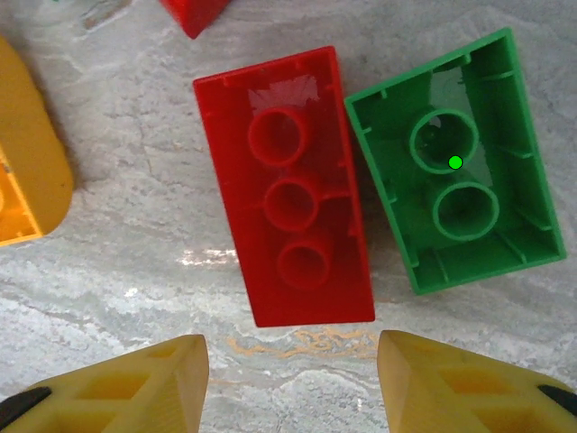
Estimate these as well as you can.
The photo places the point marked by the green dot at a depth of seven centimetres.
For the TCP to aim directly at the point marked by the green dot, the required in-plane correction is three centimetres to the right and five centimetres up.
